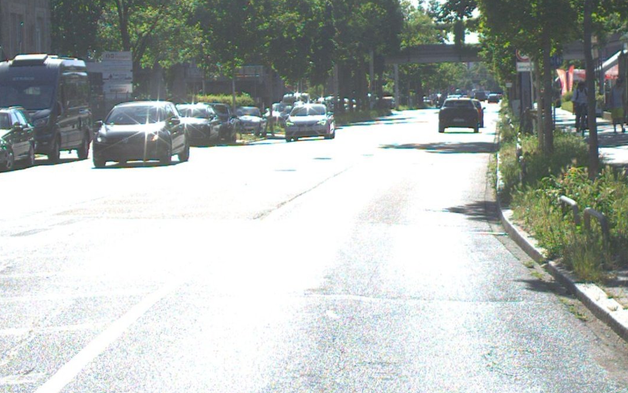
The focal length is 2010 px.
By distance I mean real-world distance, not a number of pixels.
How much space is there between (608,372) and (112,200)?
18923 millimetres

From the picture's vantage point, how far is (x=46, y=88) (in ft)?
183

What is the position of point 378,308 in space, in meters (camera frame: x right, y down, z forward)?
(0.47, 0.81, 14.77)

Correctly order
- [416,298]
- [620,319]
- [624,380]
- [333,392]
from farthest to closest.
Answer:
[416,298]
[620,319]
[624,380]
[333,392]

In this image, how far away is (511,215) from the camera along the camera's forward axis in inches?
1099

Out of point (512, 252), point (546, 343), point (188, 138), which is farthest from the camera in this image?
point (188, 138)

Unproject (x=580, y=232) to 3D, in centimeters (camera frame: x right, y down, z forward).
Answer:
(252, 34, 1900)

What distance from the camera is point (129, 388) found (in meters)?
10.9

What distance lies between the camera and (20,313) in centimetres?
1398

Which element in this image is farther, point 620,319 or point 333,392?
point 620,319

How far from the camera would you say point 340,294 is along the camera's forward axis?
15947 mm

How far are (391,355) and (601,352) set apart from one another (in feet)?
4.65

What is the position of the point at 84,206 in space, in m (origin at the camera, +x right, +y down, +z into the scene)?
(-3.23, 0.14, 28.35)

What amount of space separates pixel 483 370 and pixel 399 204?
57.7 ft

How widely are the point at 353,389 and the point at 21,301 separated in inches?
187

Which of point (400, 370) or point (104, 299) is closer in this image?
point (400, 370)

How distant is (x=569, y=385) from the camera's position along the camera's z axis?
11036mm

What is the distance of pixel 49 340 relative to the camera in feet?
41.3

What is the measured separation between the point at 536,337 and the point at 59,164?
116ft

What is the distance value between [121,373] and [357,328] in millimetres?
2770

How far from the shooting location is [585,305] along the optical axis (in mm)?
15575

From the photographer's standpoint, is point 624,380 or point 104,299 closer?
point 624,380

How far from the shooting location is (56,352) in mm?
12144
